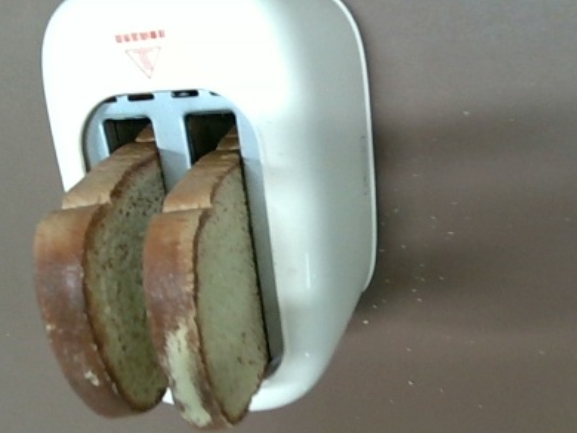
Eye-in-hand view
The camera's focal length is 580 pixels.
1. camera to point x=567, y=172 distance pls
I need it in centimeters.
37.0 cm
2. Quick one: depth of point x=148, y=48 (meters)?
0.253 m
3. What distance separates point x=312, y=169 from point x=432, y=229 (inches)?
7.0 in
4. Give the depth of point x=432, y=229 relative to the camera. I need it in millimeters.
409 mm
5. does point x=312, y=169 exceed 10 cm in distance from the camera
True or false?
True
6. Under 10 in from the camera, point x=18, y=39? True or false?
False
